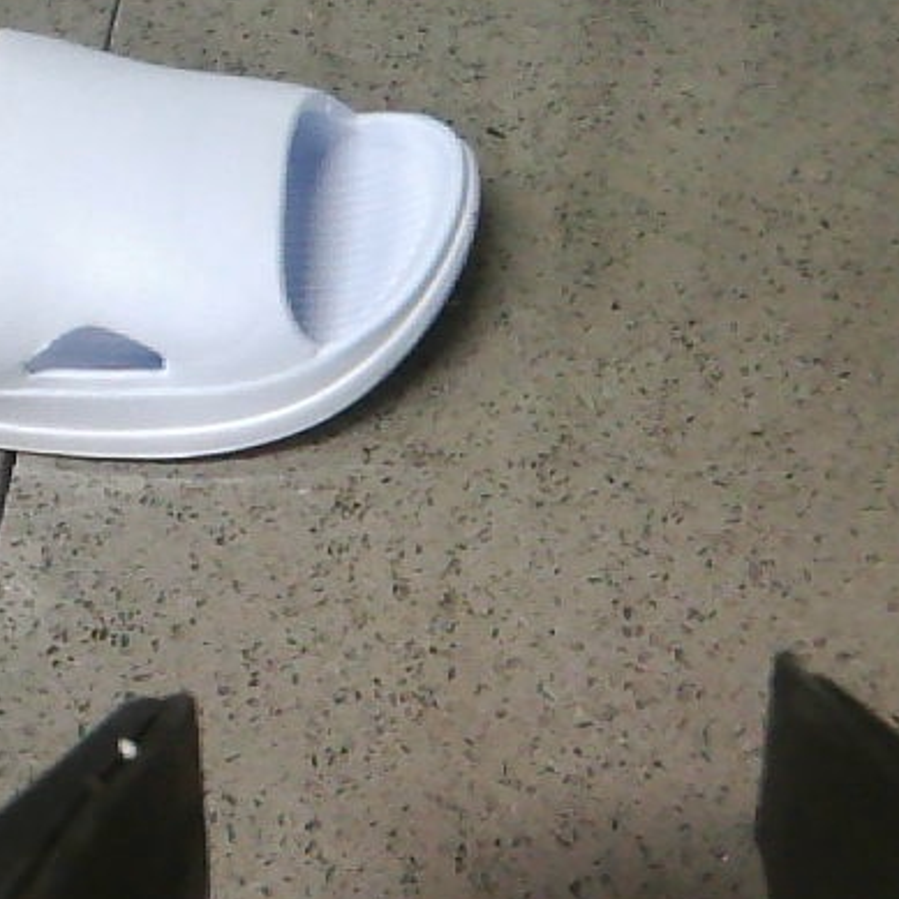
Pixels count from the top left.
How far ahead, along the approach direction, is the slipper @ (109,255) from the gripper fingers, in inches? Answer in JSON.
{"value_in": 6.4}
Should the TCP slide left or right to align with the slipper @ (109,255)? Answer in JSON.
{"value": "left"}
